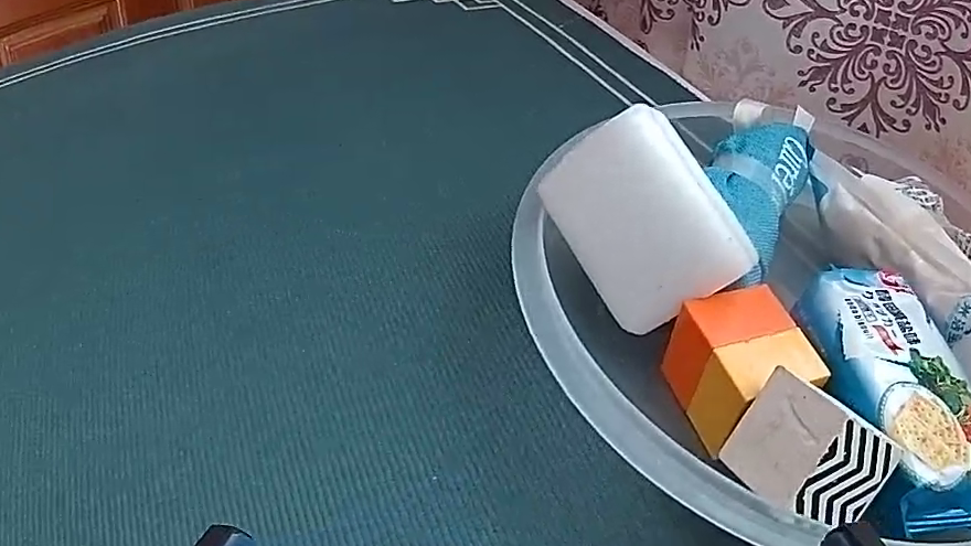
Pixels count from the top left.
the matt white sponge block near (639, 212)_width:
46 mm
